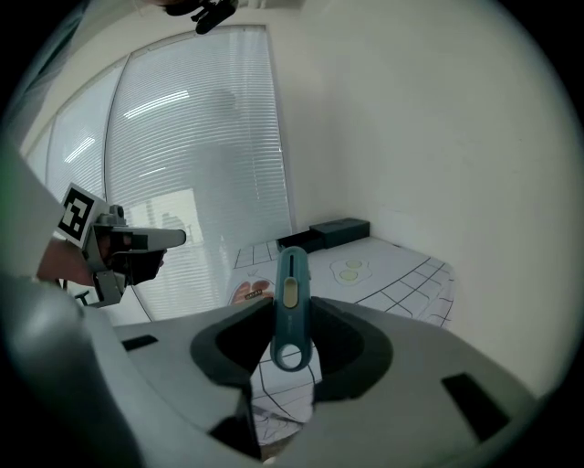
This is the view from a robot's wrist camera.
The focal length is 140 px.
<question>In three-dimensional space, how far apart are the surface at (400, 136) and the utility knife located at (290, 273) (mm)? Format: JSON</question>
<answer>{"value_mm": 542}</answer>
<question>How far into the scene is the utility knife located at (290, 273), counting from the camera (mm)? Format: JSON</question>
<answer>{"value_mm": 111}</answer>
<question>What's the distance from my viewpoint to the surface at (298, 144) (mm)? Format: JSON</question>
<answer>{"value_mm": 631}</answer>
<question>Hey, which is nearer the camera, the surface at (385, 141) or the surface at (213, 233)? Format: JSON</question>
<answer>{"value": "surface at (385, 141)"}</answer>
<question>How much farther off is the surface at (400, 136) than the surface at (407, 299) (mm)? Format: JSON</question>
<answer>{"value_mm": 113}</answer>
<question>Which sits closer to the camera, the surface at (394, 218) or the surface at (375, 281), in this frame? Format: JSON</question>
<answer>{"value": "surface at (375, 281)"}</answer>
